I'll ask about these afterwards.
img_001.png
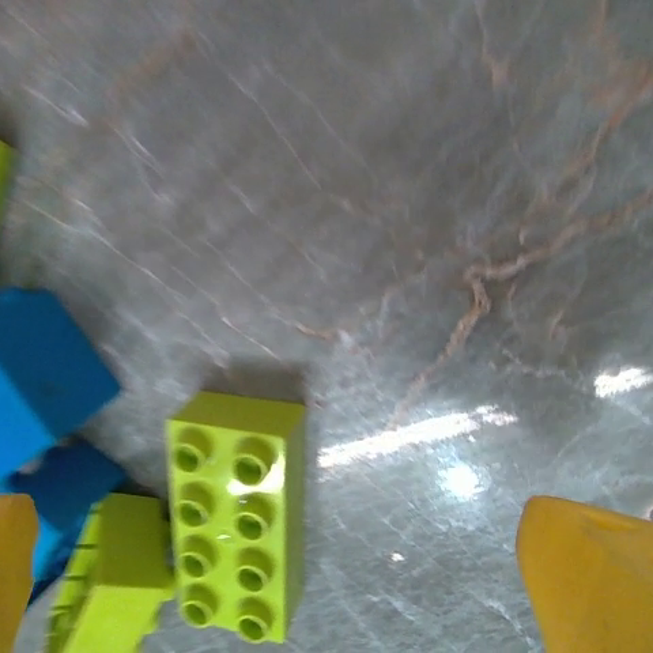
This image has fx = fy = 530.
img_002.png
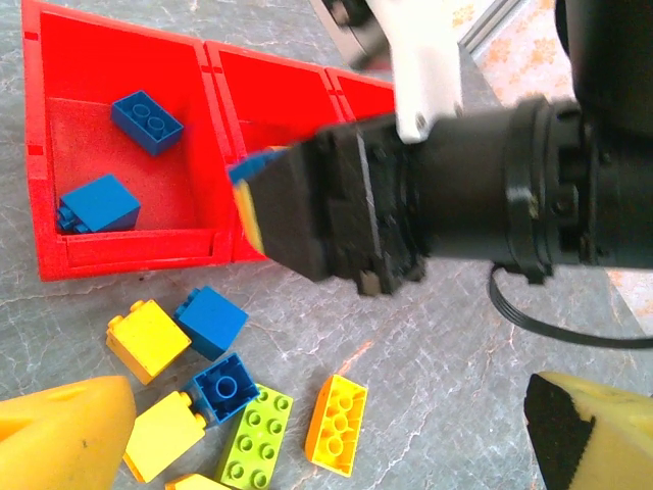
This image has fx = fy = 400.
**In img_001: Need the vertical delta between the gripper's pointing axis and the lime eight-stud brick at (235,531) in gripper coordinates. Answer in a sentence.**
I'd say 3.4 cm down.

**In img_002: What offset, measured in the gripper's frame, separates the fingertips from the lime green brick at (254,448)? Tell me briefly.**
Should be 4.6 cm left, 15.9 cm down and 10.6 cm forward.

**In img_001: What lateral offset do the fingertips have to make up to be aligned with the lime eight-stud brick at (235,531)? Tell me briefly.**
1.1 cm left or so.

